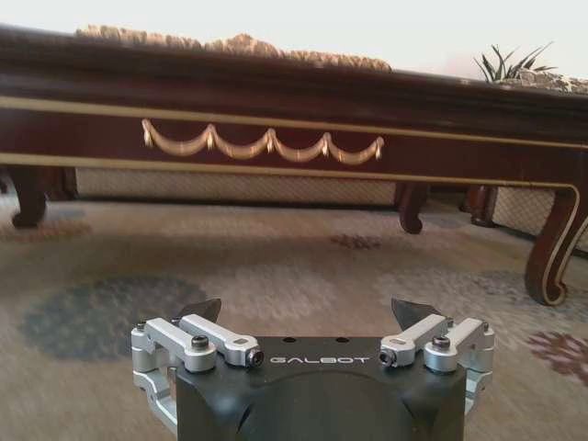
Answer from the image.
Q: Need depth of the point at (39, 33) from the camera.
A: Around 547 mm.
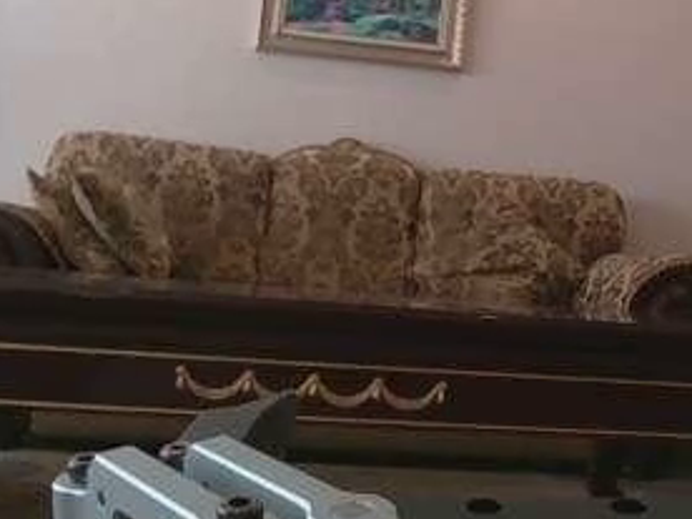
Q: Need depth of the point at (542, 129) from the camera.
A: Around 3858 mm.
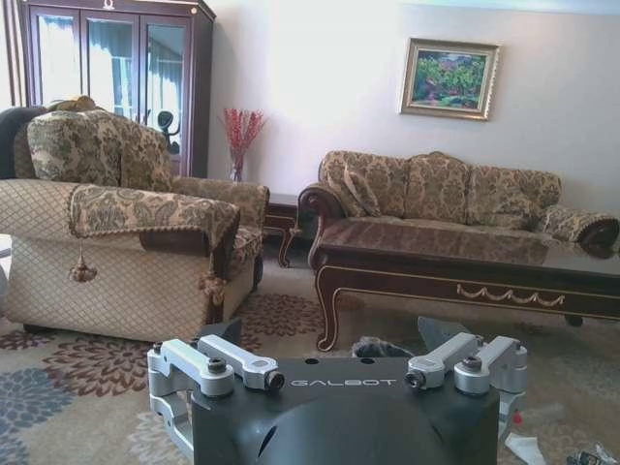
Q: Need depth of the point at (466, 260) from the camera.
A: Around 1618 mm.
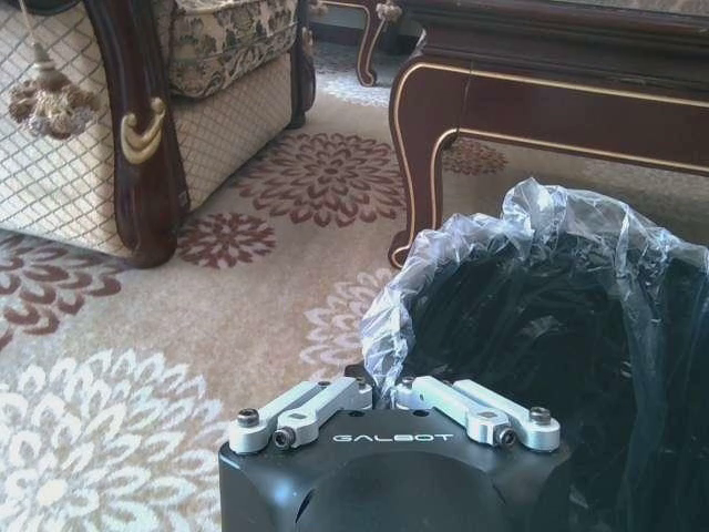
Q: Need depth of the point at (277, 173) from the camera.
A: Around 1251 mm.
